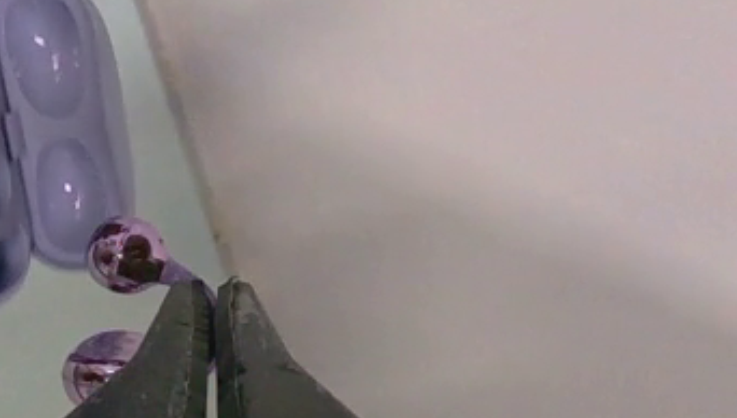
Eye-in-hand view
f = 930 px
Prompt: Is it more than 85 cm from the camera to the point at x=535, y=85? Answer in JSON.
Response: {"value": false}

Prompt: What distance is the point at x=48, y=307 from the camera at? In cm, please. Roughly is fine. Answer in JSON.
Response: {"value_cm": 54}

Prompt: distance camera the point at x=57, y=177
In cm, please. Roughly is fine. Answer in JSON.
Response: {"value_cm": 19}

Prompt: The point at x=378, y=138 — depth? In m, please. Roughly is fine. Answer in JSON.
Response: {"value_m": 0.64}

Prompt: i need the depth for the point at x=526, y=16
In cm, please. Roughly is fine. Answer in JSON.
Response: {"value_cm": 58}

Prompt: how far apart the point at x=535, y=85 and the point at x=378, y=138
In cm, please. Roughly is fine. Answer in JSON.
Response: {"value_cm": 11}

